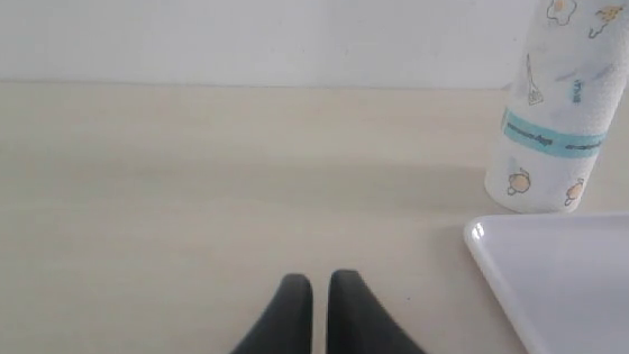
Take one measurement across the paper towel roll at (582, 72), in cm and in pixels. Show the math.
Physical size ≈ 7.9 cm
Opposite edges: (524, 49), (623, 88)
Size in the image = √((623 - 524)² + (88 - 49)²) = 106 px
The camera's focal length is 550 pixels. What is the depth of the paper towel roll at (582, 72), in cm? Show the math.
Distance = focal length · physical size / size in the image = 550 · 7.9 / 106 = 41.0 cm
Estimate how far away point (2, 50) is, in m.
0.612
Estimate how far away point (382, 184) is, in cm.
49.2
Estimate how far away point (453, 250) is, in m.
0.417
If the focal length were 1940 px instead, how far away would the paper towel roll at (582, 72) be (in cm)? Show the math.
Distance = focal length · physical size / size in the image = 1940 · 7.9 / 106 = 144.6 cm
